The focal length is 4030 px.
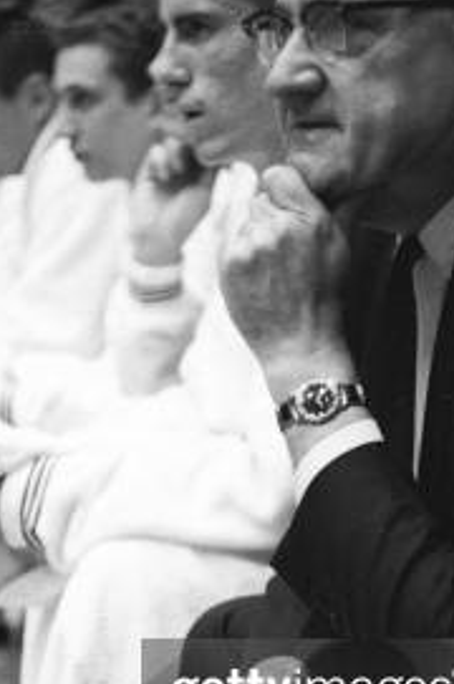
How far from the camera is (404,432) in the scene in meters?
3.16

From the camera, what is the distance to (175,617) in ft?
11.4

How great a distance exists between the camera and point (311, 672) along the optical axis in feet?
9.99

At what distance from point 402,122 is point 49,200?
234 cm

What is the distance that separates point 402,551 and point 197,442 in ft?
3.24

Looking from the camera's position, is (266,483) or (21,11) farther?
(21,11)

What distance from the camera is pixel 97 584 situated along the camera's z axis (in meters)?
3.50

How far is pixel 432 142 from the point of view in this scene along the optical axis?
9.84ft

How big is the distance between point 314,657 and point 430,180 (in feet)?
1.22

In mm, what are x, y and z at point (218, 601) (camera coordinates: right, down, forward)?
(-8, 226, 3507)

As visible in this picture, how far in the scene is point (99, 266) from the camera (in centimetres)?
511

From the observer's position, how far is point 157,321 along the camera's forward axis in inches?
183

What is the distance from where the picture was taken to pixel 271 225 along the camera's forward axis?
9.73 ft

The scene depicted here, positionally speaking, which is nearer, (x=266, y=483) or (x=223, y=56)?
(x=266, y=483)

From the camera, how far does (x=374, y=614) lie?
110 inches

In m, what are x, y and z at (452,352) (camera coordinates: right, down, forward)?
(0.17, 0.01, 2.95)

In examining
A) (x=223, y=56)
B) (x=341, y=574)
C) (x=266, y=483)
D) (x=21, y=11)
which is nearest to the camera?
(x=341, y=574)

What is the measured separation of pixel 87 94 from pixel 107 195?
13 centimetres

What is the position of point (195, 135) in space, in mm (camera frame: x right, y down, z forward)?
(-33, -219, 4282)

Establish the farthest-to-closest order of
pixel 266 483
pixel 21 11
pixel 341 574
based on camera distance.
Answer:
1. pixel 21 11
2. pixel 266 483
3. pixel 341 574

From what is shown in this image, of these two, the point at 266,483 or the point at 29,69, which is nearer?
the point at 266,483

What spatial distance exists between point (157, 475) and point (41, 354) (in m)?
1.40

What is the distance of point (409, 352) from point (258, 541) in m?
0.42
